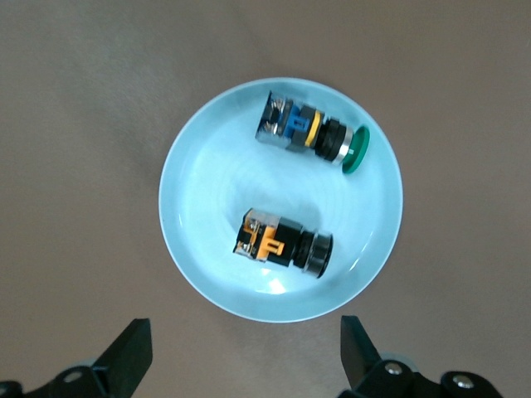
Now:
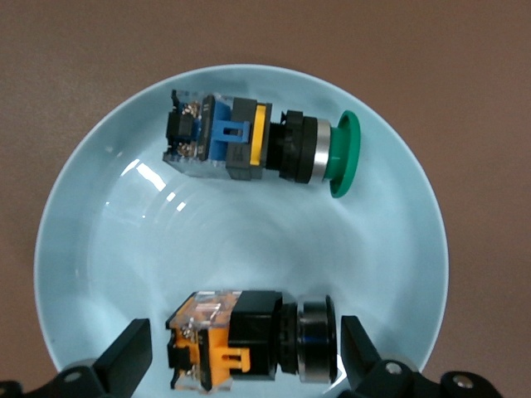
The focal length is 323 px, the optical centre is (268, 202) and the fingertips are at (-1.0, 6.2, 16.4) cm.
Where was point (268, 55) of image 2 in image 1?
[323, 75]
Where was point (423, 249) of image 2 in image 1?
[387, 217]
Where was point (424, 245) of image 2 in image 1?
[388, 216]
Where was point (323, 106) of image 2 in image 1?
[350, 118]
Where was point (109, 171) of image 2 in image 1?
[209, 128]
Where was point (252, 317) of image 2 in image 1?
[290, 229]
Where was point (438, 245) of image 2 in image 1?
[396, 217]
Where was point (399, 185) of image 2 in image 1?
[383, 176]
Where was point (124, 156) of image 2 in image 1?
[221, 120]
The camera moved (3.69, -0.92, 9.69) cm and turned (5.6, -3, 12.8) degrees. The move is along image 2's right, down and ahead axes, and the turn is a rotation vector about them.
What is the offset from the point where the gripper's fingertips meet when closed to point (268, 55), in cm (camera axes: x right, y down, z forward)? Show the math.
Same point in image 1: (323, 75)
Lens distortion: small
Corrected for the turn = (323, 75) rotated by (-5.6, 3, -12.8) degrees = (313, 99)
Shift in x = 313 - 268 = 45 px
Pixels from centre = 313 - 268 = 45 px
Depth = (focal length · move right - pixels from centre · move ahead) / shift = (323 · 3.69 - 45 · 9.69) / 45 = (1191.87 - 436.05) / 45 = 755.82 / 45 = 16.8 cm
Right of the camera = (x - centre x) · depth / focal length = (268 - 268) · 16.8 / 323 = 0.0 cm
Down from the camera = (y - centre y) · depth / focal length = (55 - 202) · 16.8 / 323 = -7.6 cm
Offset = (right, down, depth) - fingertips = (0.0, -7.6, 16.8) - (-1.0, 6.2, 16.4) = (1.0, -13.8, 0.4) cm
Between the fingers? no
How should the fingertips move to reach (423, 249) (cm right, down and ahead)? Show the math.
Same point in image 1: (387, 217)
Lens distortion: small
Corrected for the turn = (387, 217) rotated by (-5.6, 3, -12.8) degrees = (411, 220)
Shift in y = 220 - 249 = -29 px
Pixels from centre = 220 - 202 = 18 px
Depth = (focal length · move down - pixels from centre · move ahead) / shift = (323 · (-0.92) - 18 · 9.69) / (-29) = (-297.16 - 174.42) / (-29) = -471.58 / (-29) = 16.3 cm
Right of the camera = (x - centre x) · depth / focal length = (423 - 268) · 16.3 / 323 = 7.8 cm
Down from the camera = (y - centre y) · depth / focal length = (249 - 202) · 16.3 / 323 = 2.4 cm
Offset = (right, down, depth) - fingertips = (7.8, 2.4, 16.3) - (-1.0, 6.2, 16.4) = (8.8, -3.8, -0.1) cm
Between the fingers? no
